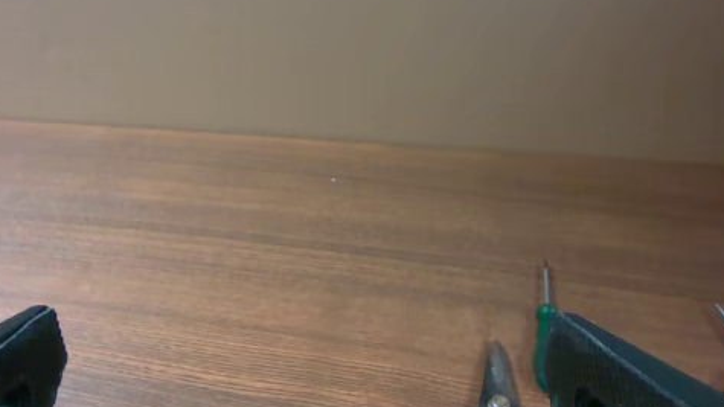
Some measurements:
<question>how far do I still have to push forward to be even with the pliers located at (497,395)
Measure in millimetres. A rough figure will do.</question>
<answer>129 mm.</answer>
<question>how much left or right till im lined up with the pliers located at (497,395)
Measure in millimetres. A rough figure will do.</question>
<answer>113 mm right.</answer>
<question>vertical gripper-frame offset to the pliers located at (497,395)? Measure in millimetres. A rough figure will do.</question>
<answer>175 mm down.</answer>
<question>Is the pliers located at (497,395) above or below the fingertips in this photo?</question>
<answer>Below.</answer>
